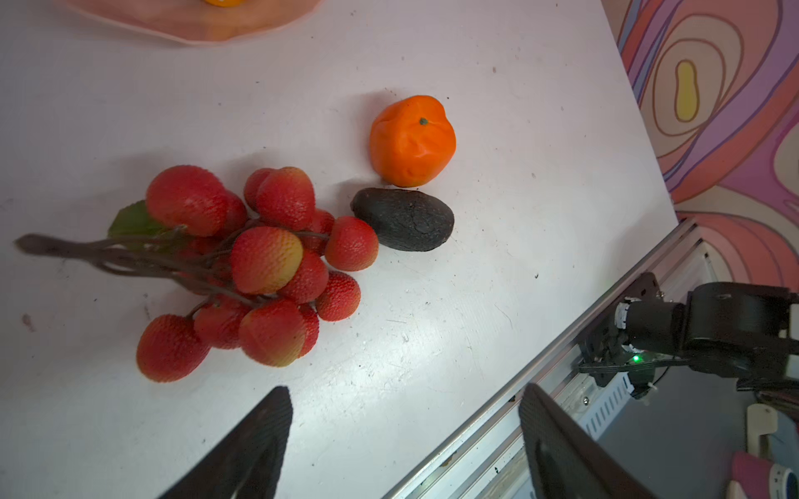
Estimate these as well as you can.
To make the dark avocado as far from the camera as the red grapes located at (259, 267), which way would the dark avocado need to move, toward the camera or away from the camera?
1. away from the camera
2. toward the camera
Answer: 2. toward the camera
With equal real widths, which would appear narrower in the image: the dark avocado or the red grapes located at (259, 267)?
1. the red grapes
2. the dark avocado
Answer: 2. the dark avocado
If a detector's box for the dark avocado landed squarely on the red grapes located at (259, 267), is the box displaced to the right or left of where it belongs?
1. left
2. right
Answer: 1. left
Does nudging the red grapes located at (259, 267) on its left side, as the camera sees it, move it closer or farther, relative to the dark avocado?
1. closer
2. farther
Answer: 1. closer
